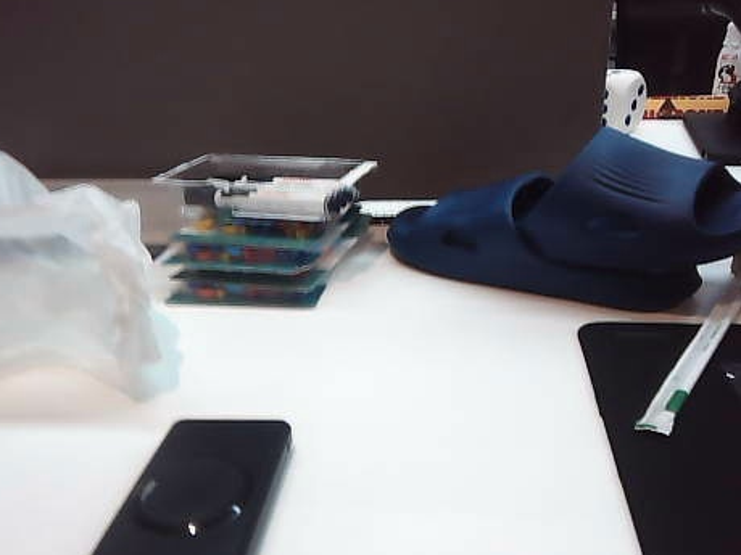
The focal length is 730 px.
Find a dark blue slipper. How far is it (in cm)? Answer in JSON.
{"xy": [635, 205], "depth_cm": 52.6}
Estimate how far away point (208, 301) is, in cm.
60.8
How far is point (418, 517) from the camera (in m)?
0.357
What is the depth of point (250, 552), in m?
0.325
